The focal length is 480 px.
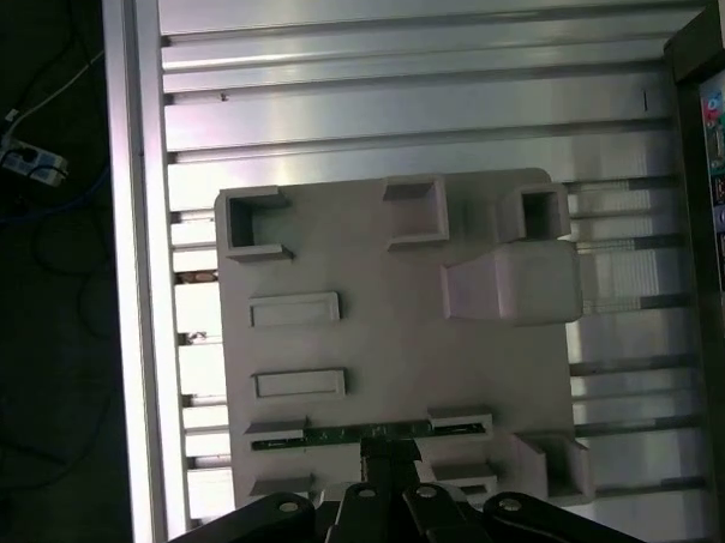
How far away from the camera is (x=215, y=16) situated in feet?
1.04

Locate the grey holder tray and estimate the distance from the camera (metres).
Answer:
(396,320), 0.300 metres

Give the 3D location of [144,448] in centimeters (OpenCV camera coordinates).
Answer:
(-14.0, 11.4, 30.0)

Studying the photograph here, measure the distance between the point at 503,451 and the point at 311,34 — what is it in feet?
0.98

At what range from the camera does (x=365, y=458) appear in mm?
146

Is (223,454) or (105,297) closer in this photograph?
(223,454)

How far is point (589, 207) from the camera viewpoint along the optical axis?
31.4 cm

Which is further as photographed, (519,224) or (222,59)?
(222,59)

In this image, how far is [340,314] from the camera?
299 millimetres

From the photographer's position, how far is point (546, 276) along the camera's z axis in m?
0.16

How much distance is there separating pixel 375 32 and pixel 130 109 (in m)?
0.17

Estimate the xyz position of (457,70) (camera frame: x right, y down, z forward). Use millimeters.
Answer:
(64, -134, 318)

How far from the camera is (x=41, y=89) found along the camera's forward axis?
3.753 ft

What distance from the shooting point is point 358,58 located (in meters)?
0.32

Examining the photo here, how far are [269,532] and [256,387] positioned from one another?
19.3cm

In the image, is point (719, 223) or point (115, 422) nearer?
point (719, 223)

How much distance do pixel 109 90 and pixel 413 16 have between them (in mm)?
208

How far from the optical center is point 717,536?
0.29 metres
